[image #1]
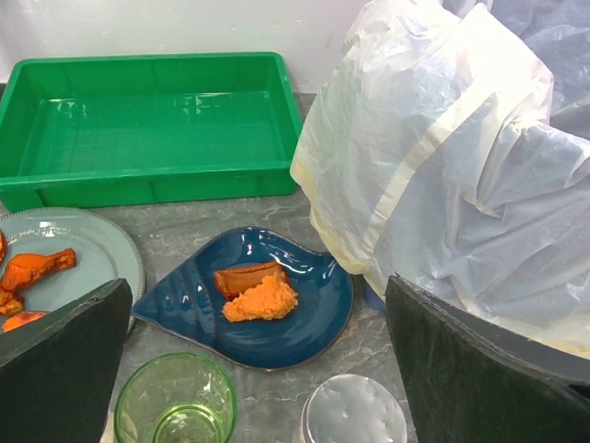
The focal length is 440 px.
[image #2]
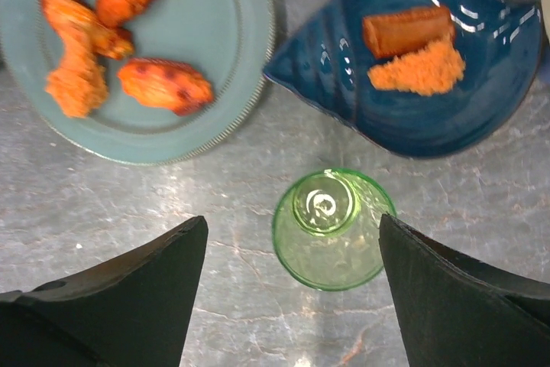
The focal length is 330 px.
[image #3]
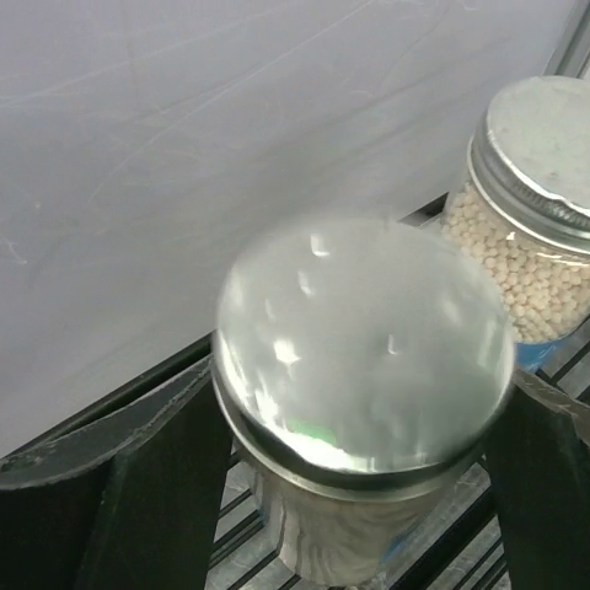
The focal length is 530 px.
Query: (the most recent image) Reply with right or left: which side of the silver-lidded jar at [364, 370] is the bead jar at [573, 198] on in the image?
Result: Right
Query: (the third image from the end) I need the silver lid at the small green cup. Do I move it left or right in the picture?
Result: Left
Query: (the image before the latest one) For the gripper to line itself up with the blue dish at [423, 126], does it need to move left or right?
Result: Right
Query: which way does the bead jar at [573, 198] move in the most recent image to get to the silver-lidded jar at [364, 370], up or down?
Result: Down
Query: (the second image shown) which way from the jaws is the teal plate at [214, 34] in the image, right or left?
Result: Left
